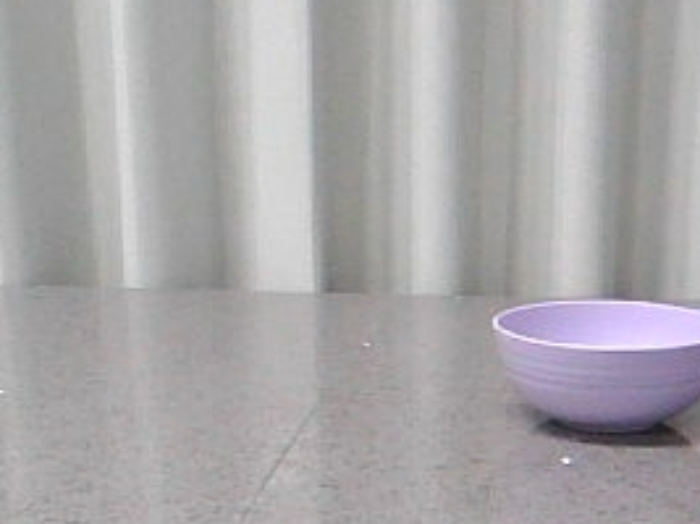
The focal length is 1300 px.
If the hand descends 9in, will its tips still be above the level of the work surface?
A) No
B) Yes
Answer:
A
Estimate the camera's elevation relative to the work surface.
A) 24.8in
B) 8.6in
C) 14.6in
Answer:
B
